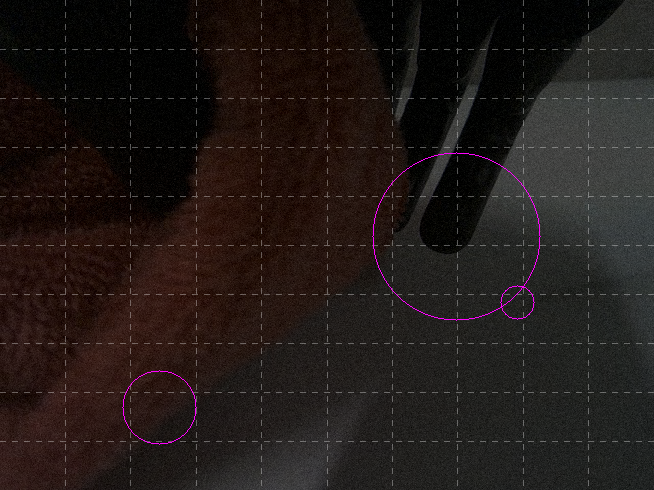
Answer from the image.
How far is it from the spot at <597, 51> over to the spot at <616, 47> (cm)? about 1.9 cm
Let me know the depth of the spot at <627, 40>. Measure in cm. about 46.9 cm
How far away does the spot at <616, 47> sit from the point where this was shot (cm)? about 47.6 cm
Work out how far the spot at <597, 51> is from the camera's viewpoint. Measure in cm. about 48.6 cm
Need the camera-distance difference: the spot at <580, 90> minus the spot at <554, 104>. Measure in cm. about 6.4 cm
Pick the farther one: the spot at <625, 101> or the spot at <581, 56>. the spot at <581, 56>
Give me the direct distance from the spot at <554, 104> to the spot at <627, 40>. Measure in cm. about 21.7 cm
